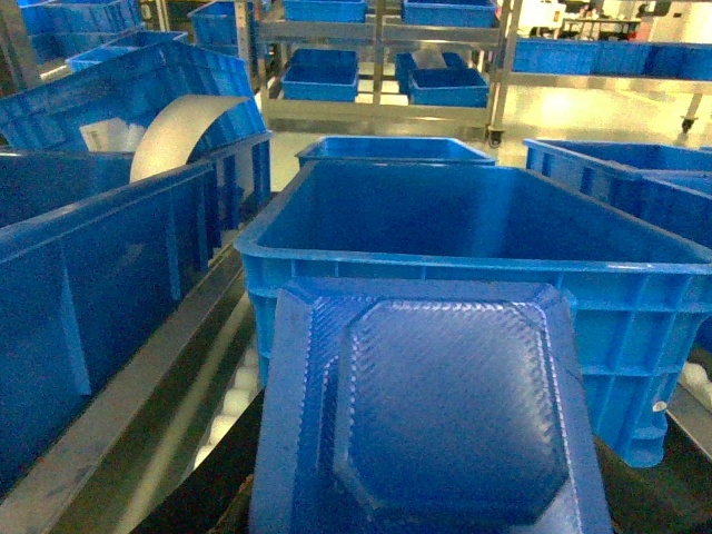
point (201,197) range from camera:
60.1 centimeters.
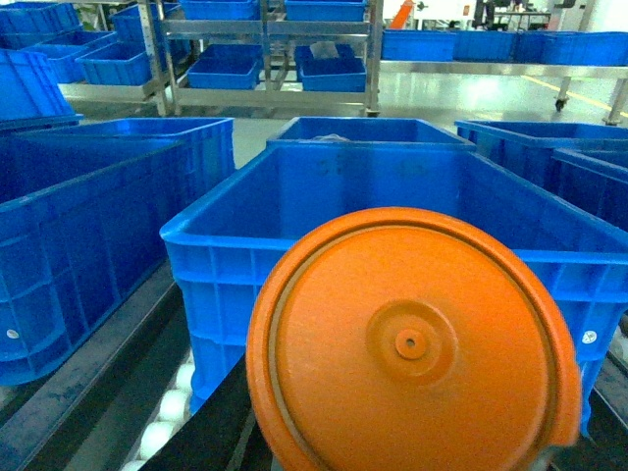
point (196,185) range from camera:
80.7 centimeters.
